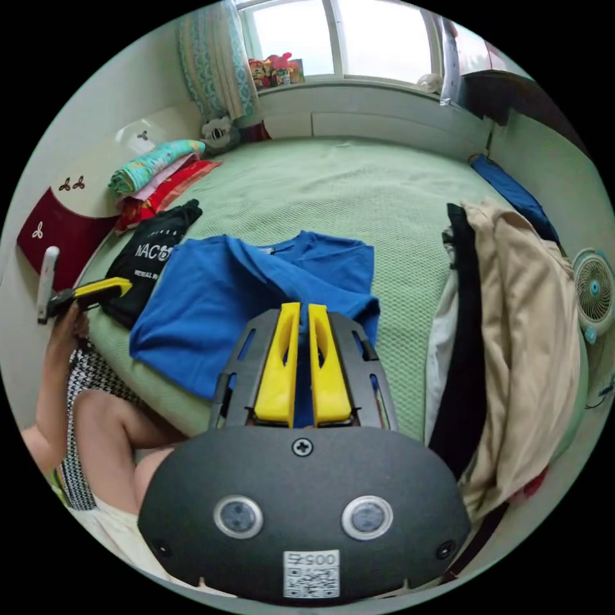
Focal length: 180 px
**In three-dimensional space, how far apart are point x=444, y=353 and point x=264, y=173 (cm)?**
Straight-line distance, point x=444, y=353 to point x=264, y=173: 81.8cm.

**In three-dimensional space, how far apart are point x=387, y=318 and point x=428, y=218 (cm)?**
Straight-line distance, point x=387, y=318 to point x=428, y=218: 30.9cm.

**In three-dimensional space, how far apart are point x=427, y=283 and point x=325, y=223 (cm)?**
Straight-line distance, point x=427, y=283 to point x=325, y=223: 24.3cm.

**Is the distance from the camera to point x=387, y=318 greater than the distance to point x=325, y=223? Yes or no?**
No.

**Give the depth of point x=264, y=173 relative to the camera. Use cm.**
From the look of it, point x=264, y=173 is 58.5cm from the camera.

**Estimate how far from the lens point x=171, y=396 is. Use cm.**
Seen from the camera, point x=171, y=396 lies at a depth of 23.2cm.

